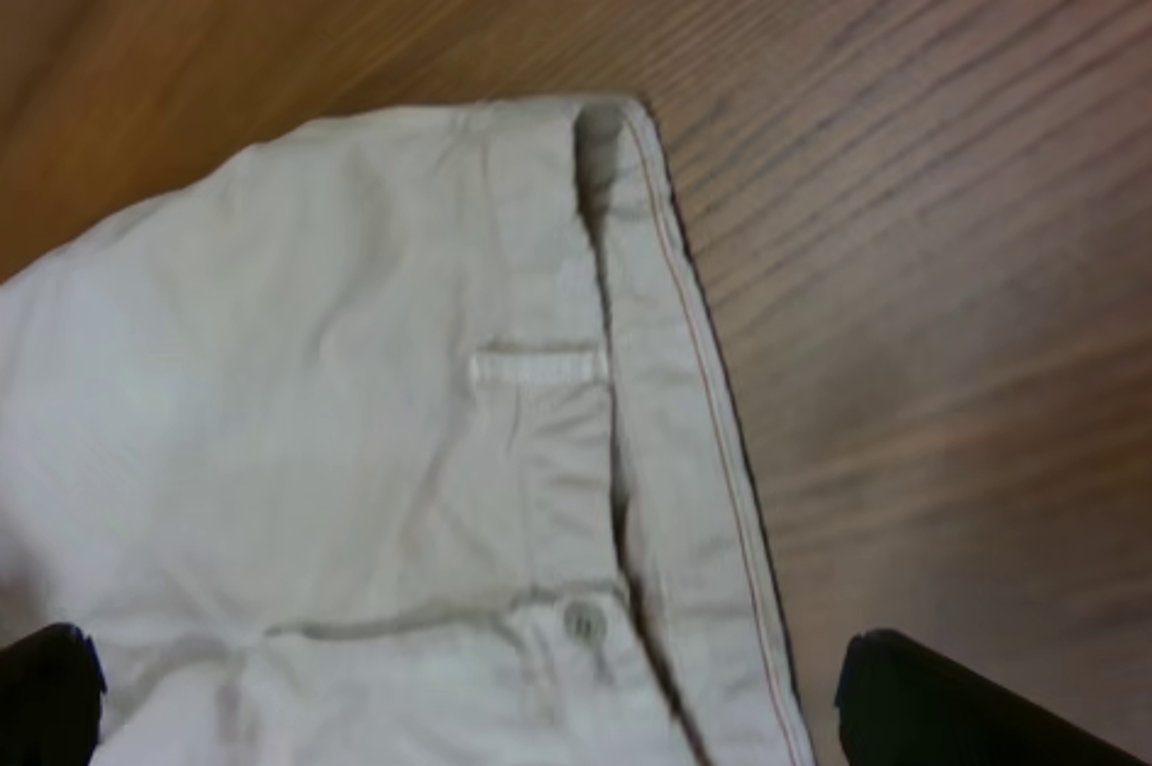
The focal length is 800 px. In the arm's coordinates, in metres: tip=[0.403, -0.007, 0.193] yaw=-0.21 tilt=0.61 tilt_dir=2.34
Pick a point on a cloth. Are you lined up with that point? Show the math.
Cloth: at (338, 442)
Spot straight below the gripper: (770, 430)
Offset right in the image ≈ -0.192 m
Offset up in the image ≈ -0.024 m
Image right, in the arm's axes = (cos(yaw), sin(yaw)) = (cos(-0.21), sin(-0.21)) = (0.978, -0.208)
Image up, in the arm's axes = (-sin(yaw), cos(yaw)) = (0.208, 0.978)
Move = offset right × image right + offset up × image up = -0.192 × (0.978, -0.208) + (-0.024) × (0.208, 0.978) = (-0.193, 0.016) m
Goal = tip + move = (0.403, -0.007) + (-0.193, 0.016) = (0.210, 0.009) m
Distance to move = √((-0.193)² + 0.016²) = 0.194 m
Lined up (within 0.02 m)? 0.194 ≥ 0.02, so no
